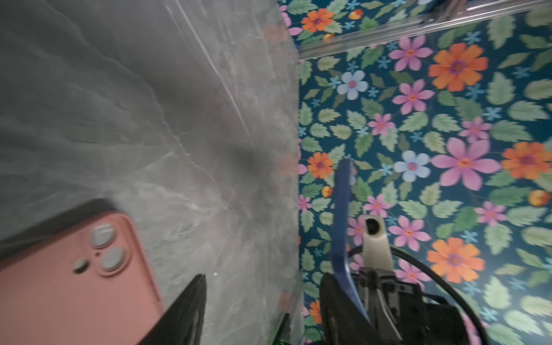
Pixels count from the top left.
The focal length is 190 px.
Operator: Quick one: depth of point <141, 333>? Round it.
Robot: 15 centimetres
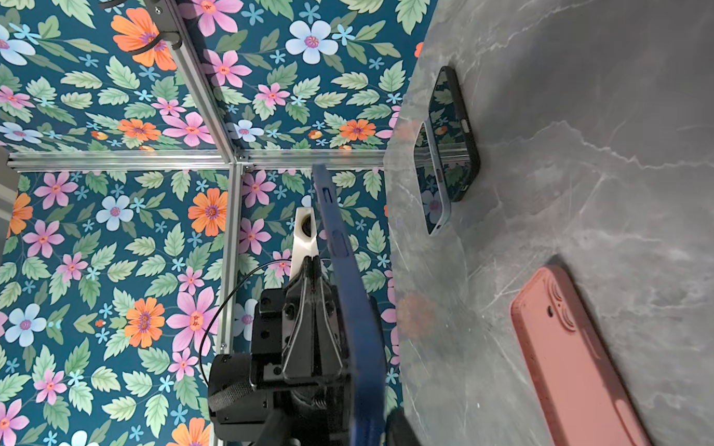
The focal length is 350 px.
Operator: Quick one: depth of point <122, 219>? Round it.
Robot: 83 centimetres
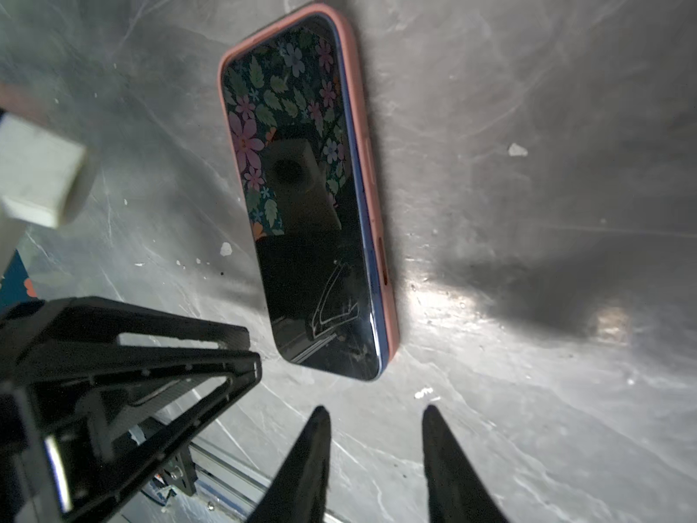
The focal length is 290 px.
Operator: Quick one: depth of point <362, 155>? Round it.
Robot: 11 centimetres
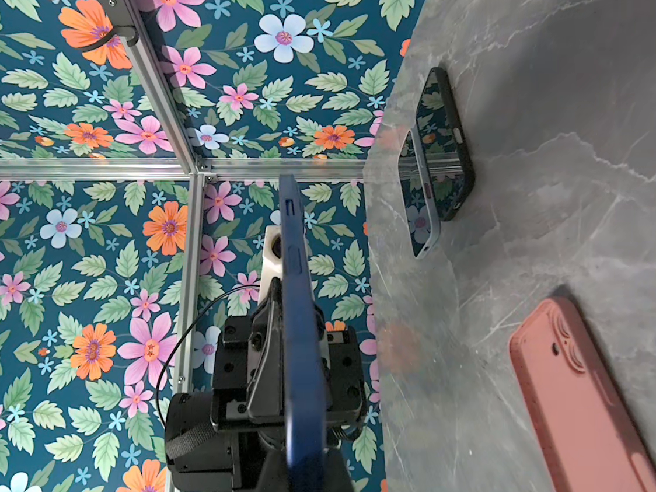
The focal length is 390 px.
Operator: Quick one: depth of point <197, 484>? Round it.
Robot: 32 centimetres
